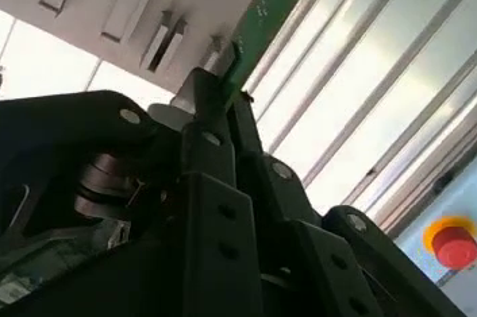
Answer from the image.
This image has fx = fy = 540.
Query: The red button at (454,244) width? Report lengths in cm.
Result: 2.7
